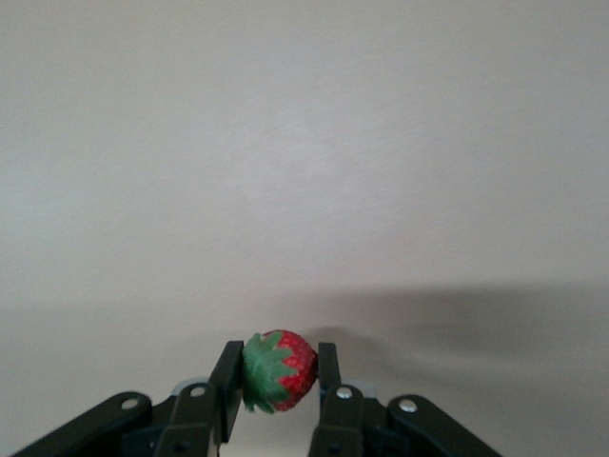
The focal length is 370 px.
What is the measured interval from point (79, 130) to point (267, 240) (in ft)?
0.438

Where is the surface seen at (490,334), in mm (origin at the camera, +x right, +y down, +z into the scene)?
(88, 50, 175)

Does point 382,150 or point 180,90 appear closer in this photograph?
point 382,150

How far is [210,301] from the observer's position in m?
0.202

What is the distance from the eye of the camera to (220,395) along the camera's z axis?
0.121 metres

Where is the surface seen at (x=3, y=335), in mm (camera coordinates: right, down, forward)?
(-189, 66, 228)

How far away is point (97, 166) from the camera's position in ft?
0.706

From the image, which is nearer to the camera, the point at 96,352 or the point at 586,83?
the point at 586,83

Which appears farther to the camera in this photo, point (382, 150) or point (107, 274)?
point (107, 274)

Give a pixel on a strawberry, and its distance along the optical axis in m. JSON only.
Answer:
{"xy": [281, 369], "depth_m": 0.133}

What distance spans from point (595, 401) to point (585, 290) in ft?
0.166

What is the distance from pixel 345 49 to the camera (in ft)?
0.617

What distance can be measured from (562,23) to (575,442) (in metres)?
0.194

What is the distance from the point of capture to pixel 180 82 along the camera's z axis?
8.08 inches

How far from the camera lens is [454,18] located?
0.178m

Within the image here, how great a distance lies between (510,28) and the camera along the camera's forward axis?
0.569 ft

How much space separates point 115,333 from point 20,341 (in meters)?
0.067

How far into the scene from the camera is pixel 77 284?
0.218 meters
